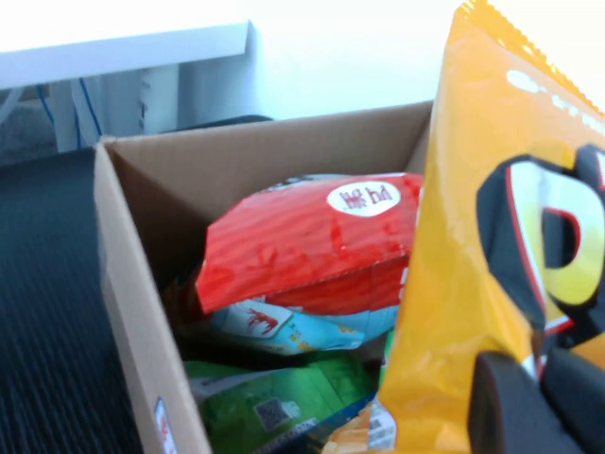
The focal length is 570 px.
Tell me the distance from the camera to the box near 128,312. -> Around 300 mm.
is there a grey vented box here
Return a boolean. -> False
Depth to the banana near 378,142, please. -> There isn't a banana in this view.
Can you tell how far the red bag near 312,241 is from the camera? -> Looks like 289 mm.
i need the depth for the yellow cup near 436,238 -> I can't see the yellow cup here.
